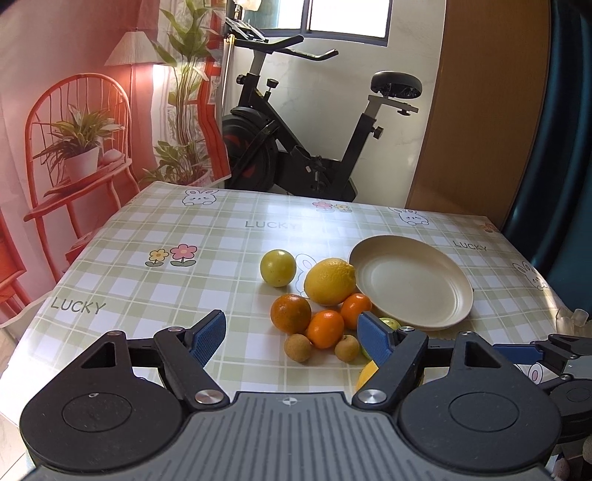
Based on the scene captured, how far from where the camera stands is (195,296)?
0.326 metres

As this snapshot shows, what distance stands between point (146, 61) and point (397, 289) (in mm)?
1001

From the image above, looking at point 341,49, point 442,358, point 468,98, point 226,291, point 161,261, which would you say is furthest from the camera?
point 341,49

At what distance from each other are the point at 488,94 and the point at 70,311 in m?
0.949

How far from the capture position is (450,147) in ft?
2.017

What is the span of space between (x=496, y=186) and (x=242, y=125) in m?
1.096

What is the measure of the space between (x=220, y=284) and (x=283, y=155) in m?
1.031

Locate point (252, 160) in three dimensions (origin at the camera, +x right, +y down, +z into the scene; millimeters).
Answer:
(-179, -435, 1289)

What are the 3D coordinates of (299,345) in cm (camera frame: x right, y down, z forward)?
(1.0, 9.4, 26.0)

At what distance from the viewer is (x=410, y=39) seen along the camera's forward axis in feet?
2.986

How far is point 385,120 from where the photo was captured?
1182mm

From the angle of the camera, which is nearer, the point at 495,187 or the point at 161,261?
the point at 161,261

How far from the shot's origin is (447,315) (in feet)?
1.054

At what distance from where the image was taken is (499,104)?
0.481 m

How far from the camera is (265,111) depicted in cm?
115.5

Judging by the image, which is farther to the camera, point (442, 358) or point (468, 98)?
point (468, 98)

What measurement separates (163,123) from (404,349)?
1133mm

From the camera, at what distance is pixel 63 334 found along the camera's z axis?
0.784ft

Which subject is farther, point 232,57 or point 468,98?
point 232,57

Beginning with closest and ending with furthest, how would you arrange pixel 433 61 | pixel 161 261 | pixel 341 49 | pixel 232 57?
1. pixel 161 261
2. pixel 433 61
3. pixel 341 49
4. pixel 232 57

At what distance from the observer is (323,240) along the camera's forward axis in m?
0.457

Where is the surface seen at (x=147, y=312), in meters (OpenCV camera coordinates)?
(-0.170, 0.075, 0.294)

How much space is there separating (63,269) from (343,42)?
1512 millimetres
